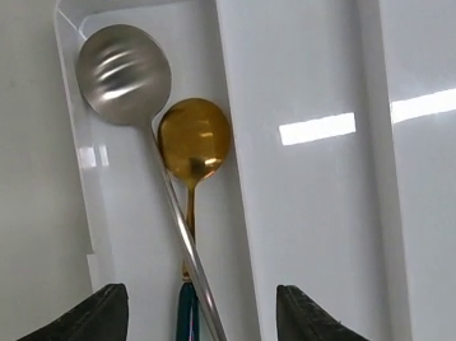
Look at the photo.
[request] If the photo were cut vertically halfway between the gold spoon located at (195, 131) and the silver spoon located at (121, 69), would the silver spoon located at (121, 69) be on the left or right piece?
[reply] Left
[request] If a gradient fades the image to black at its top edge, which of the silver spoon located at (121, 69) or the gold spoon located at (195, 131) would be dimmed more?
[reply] The silver spoon
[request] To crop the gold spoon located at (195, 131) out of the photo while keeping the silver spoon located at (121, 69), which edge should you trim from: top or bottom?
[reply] Bottom
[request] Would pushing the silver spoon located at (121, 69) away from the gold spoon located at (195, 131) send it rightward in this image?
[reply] No
